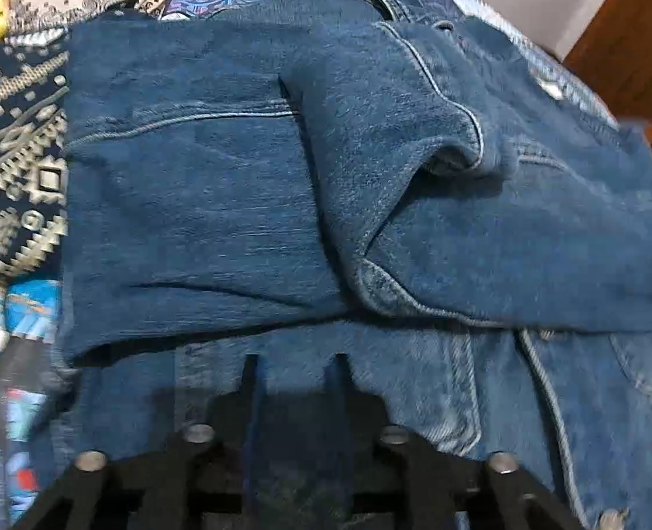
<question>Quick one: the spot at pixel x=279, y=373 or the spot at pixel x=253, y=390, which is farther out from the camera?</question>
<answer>spot at pixel x=279, y=373</answer>
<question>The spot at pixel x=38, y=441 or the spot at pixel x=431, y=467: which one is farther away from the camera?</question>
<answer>spot at pixel x=38, y=441</answer>
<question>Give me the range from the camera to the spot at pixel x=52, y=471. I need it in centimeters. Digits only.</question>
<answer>8.5</answer>
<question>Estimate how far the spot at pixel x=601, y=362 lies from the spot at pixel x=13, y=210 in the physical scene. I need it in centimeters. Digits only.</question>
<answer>32.5</answer>
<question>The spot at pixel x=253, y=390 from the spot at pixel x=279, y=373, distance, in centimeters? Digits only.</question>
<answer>2.4</answer>
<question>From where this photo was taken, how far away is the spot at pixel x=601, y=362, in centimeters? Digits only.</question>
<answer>14.0</answer>
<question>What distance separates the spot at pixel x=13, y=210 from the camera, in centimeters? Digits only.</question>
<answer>14.0</answer>
